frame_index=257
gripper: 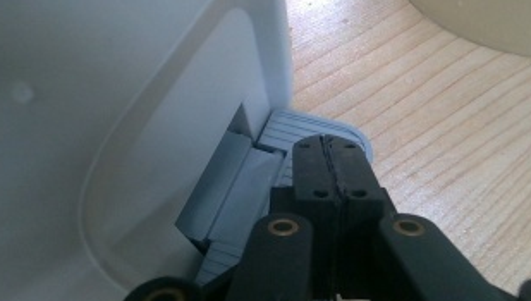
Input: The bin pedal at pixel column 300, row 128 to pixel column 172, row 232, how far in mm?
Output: 53 mm
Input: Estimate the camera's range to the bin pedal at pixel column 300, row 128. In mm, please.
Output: 116 mm
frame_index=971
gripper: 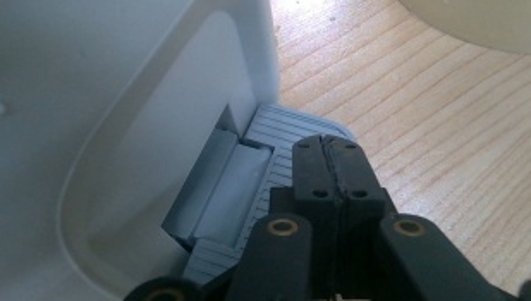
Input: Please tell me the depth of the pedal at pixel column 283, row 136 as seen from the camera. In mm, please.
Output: 111 mm
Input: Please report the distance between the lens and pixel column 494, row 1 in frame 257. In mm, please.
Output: 131 mm
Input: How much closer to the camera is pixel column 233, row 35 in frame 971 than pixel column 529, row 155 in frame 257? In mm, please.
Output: 20 mm
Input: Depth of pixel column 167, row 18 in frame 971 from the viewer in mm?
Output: 65 mm
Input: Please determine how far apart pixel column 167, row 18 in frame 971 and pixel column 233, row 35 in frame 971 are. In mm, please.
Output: 36 mm
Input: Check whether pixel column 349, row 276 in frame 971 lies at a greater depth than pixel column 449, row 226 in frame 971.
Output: no
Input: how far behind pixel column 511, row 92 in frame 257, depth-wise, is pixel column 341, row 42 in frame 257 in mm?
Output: 27 mm
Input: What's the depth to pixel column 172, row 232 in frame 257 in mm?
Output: 80 mm
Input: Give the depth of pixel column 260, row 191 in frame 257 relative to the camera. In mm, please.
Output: 98 mm
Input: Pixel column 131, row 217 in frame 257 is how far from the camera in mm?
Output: 69 mm
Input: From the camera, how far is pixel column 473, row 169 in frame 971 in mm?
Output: 120 mm
